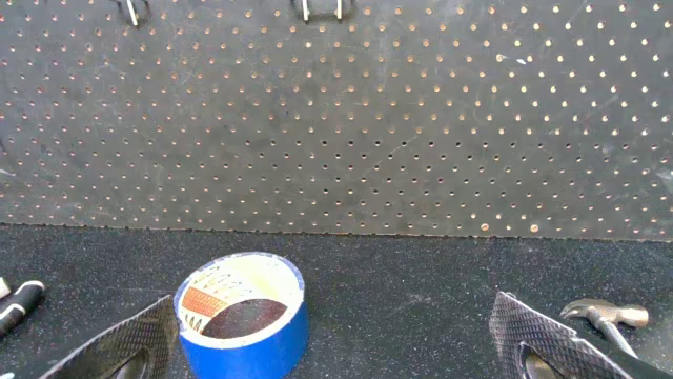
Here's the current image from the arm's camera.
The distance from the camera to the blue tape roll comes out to 9 in.
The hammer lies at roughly 10 in from the camera.
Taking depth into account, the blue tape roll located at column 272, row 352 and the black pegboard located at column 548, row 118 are 12 in apart.
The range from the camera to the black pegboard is 12 in.
